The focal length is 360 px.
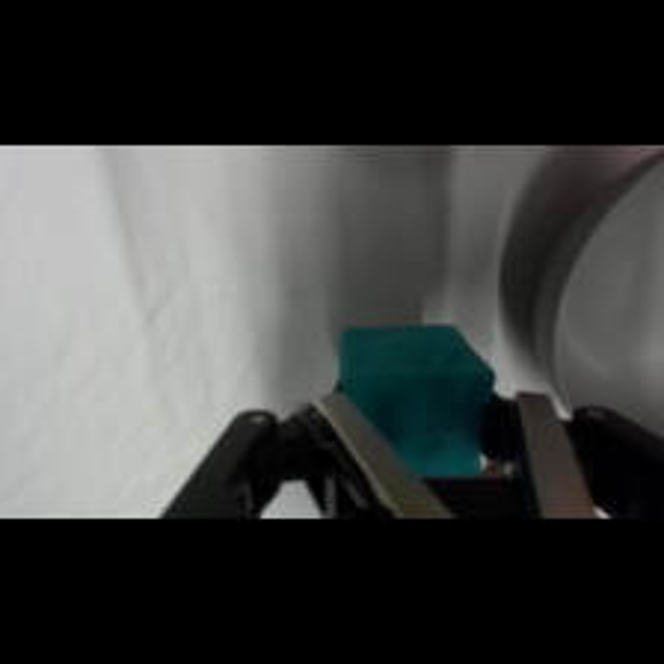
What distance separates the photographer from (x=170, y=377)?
0.804 feet

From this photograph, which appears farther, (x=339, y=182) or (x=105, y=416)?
(x=105, y=416)

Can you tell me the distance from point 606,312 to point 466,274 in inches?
3.64

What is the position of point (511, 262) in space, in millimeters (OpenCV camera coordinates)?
(109, -45, 219)

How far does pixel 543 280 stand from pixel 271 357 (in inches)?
6.69

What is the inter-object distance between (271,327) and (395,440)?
0.424 feet

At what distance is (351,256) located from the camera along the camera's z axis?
219 millimetres

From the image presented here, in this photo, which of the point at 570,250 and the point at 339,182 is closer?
the point at 570,250

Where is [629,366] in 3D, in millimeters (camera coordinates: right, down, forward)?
(194, 19, 235)

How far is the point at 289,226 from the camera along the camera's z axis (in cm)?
21.5

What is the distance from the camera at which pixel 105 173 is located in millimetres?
209

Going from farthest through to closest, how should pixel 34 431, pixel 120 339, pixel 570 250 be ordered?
1. pixel 34 431
2. pixel 120 339
3. pixel 570 250

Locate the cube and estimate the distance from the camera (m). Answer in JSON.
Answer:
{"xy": [413, 392], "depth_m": 0.125}

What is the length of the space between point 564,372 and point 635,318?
5.3 cm

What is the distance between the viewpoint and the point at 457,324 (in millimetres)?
230

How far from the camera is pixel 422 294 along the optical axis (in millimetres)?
225

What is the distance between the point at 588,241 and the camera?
0.164 metres

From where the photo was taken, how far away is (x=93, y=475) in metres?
0.268
